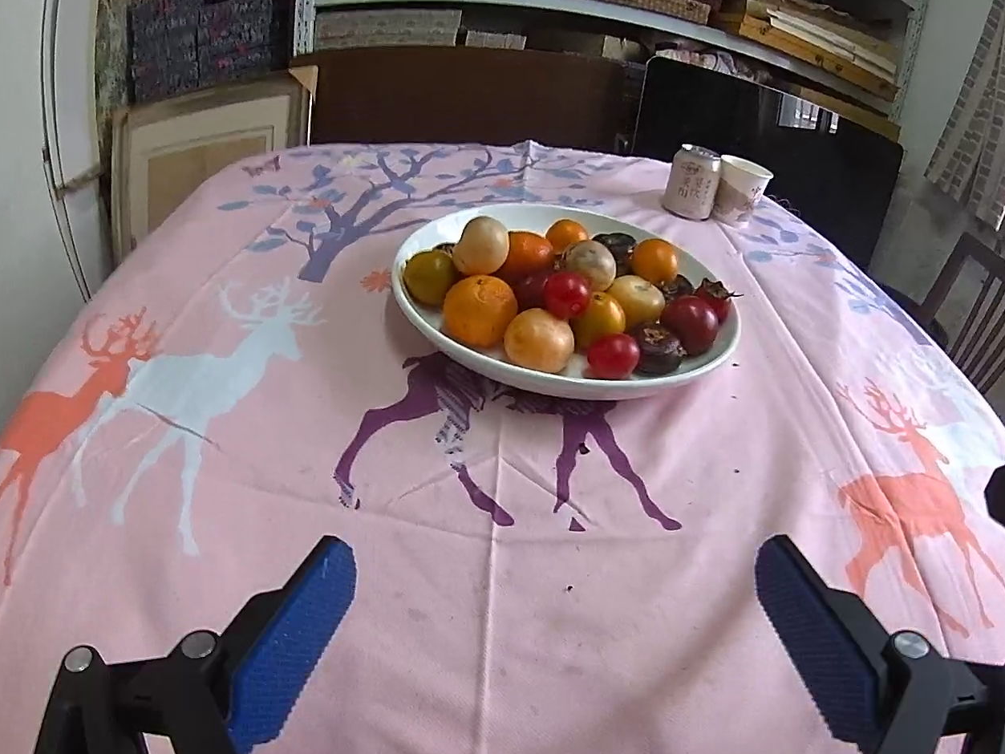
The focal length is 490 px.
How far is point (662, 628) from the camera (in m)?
0.198
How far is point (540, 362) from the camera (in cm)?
28.8
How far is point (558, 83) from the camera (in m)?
1.113
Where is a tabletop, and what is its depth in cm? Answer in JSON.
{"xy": [481, 679], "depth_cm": 17.2}
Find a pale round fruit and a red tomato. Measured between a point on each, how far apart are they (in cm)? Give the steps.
Pale round fruit: pixel (481, 245), depth ≈ 30.1 cm
Red tomato: pixel (612, 355), depth ≈ 29.4 cm
Gap in the image plane ≈ 10.8 cm
Depth gap = 30.1 − 29.4 = 0.7 cm
Total distance = √(gap in the image plane² + depth gap²) = √(10.8² + 0.7²) = 10.8 cm
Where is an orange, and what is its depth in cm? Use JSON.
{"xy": [479, 299], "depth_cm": 29.2}
